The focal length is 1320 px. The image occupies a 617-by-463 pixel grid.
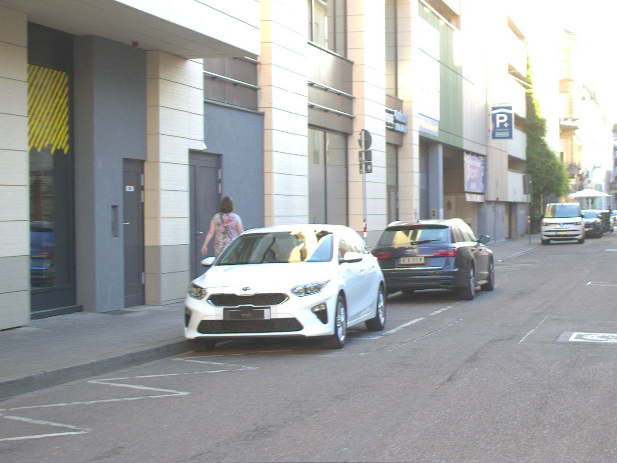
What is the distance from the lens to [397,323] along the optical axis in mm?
18334

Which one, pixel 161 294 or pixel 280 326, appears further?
pixel 161 294

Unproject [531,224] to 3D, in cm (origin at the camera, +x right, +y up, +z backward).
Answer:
(1226, 39, -7244)

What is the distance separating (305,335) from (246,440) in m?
5.45

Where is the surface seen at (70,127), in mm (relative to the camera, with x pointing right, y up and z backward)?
(-3271, 1419, -18180)

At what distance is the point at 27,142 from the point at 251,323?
376 centimetres

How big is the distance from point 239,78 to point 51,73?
6.81 metres

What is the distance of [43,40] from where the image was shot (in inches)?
690

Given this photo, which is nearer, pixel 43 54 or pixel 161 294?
pixel 43 54

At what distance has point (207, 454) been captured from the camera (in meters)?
8.48

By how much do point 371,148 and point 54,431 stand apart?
25.1 metres

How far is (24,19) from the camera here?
16050mm

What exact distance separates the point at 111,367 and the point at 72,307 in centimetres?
483

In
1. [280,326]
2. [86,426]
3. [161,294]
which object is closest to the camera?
[86,426]

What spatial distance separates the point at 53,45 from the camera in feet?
57.8

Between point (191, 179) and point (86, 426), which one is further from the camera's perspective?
point (191, 179)

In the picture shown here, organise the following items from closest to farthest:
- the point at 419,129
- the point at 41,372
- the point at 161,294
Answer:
the point at 41,372 → the point at 161,294 → the point at 419,129

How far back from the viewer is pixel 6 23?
15.6 m

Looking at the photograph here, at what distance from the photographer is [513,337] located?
52.6ft

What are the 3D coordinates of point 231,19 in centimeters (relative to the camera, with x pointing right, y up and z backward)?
(-112, 305, -1918)

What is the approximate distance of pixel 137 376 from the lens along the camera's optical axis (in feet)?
41.7

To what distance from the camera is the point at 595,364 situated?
523 inches

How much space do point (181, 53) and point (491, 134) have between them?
37.4m
